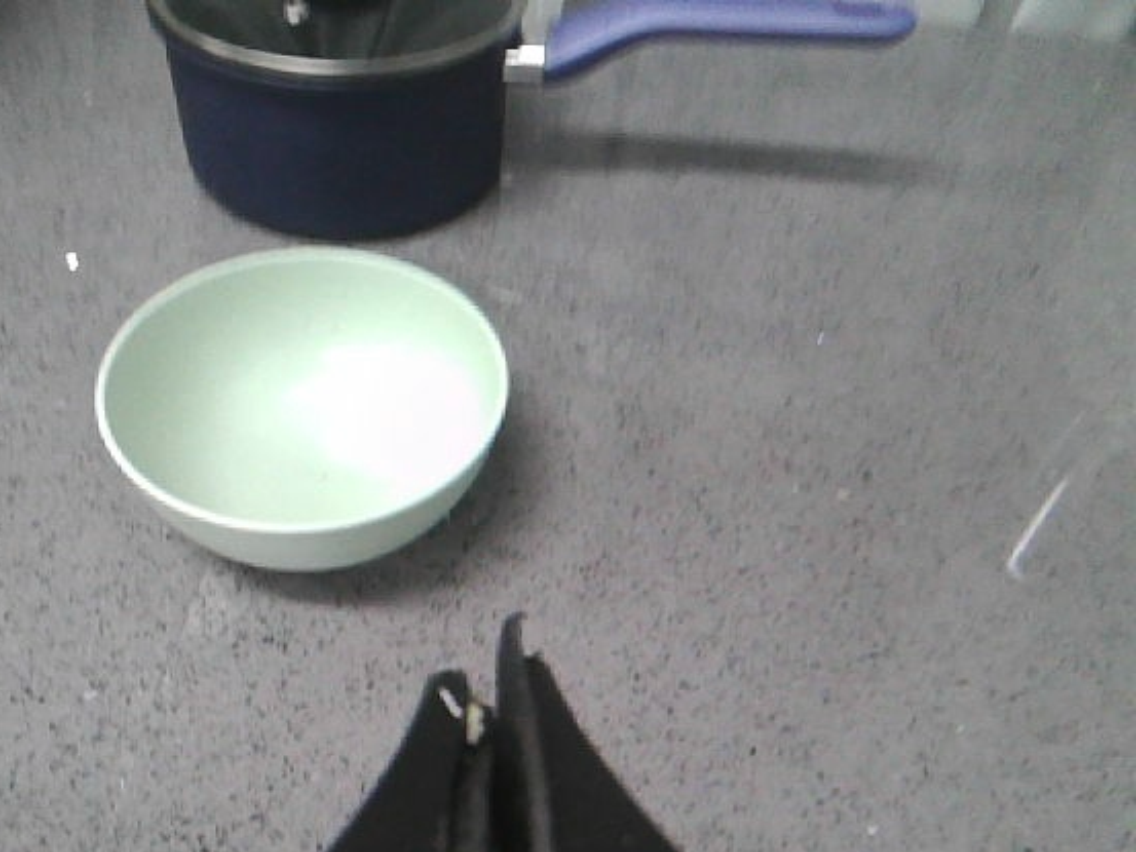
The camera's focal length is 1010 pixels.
Can I get the width of the round pale mint-green bowl at (305, 403)?
1. 59 cm 2. 126 cm 3. 28 cm 4. 13 cm
Answer:
4.
